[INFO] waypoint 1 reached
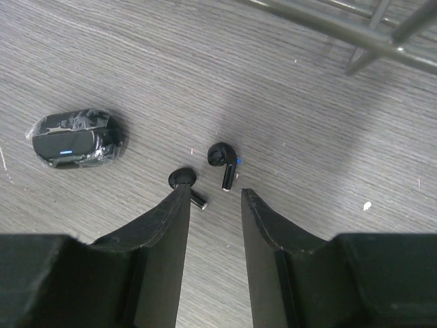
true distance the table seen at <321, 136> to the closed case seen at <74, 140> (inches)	6.1
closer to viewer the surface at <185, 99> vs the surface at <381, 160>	surface at <381, 160>
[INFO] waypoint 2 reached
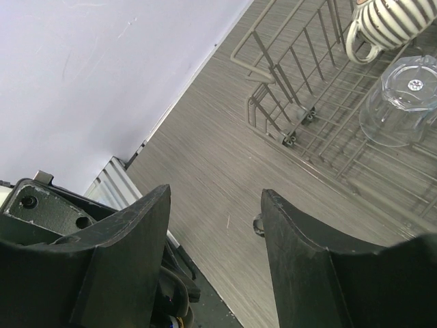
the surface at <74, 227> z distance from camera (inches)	6.3
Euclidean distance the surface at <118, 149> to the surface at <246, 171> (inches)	15.5
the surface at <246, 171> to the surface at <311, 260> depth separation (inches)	16.8
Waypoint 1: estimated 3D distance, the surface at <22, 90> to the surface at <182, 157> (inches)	5.5
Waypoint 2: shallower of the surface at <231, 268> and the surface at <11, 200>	surface at <11, 200>
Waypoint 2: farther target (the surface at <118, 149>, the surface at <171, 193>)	surface at <118, 149>
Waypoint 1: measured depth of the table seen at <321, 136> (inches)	6.2
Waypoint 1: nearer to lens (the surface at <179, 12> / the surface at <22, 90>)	surface at <179, 12>
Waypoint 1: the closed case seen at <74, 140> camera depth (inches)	6.7
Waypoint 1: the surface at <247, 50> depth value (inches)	6.3
